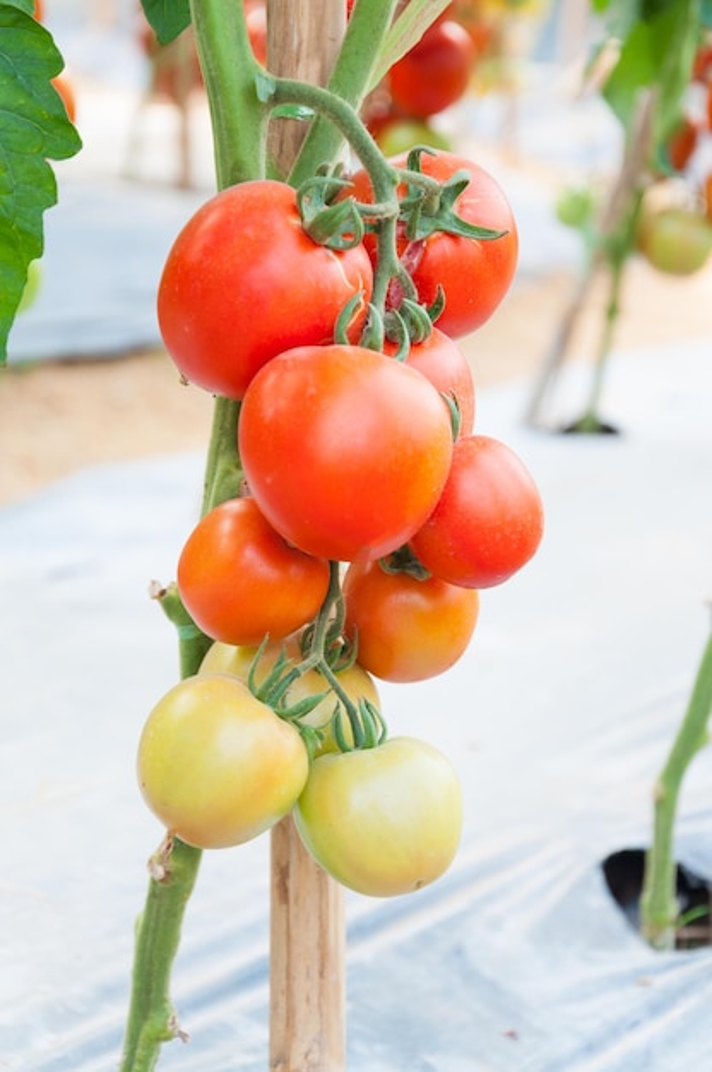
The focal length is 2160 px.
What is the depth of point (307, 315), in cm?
63.4
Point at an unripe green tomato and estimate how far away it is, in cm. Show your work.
Pixel: (300, 685)
Opposite edges: (209, 648), (379, 709)
Apparent span = sqrt((379 - 209)**2 + (709 - 648)**2) = 181 px
True span ~ 5.7 cm
Distance from the camera = focal length * true span / apparent span = 2160 * 5.7 / 181 = 68.0 cm
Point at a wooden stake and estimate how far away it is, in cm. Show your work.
Pixel: (305, 961)
Opposite edges: (290, 819), (312, 1071)
Apparent span = sqrt((312 - 290)**2 + (1071 - 819)**2) = 253 px
True span ~ 8.8 cm
Distance from the camera = focal length * true span / apparent span = 2160 * 8.8 / 253 = 75.1 cm
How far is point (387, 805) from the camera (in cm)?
65.3
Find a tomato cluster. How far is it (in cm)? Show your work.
Pixel: (334, 512)
Opposite edges: (319, 862), (365, 173)
Apparent span = sqrt((365 - 319)**2 + (862 - 173)**2) = 691 px
True span ~ 20.8 cm
Distance from the camera = focal length * true span / apparent span = 2160 * 20.8 / 691 = 65.0 cm
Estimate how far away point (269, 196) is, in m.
0.640
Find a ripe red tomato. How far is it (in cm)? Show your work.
Pixel: (250, 286)
Opposite edges: (173, 358), (307, 235)
Apparent span = sqrt((307 - 173)**2 + (358 - 235)**2) = 182 px
True span ~ 5.3 cm
Distance from the camera = focal length * true span / apparent span = 2160 * 5.3 / 182 = 62.9 cm
